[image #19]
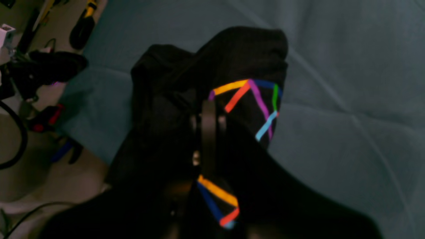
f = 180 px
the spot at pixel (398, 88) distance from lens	6.0 inches
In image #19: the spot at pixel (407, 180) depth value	5.4 inches
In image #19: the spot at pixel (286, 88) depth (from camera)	7.7 inches
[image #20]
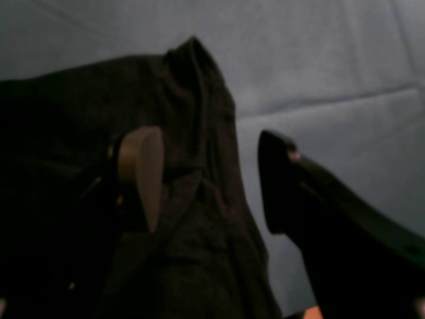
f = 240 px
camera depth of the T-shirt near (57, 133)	6.9 inches
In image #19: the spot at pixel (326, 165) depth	6.4 inches
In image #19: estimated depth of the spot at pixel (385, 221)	5.4 inches
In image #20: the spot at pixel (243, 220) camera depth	7.9 inches
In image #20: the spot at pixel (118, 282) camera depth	6.9 inches
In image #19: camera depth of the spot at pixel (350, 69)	6.8 inches
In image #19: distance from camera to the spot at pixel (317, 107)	7.0 inches
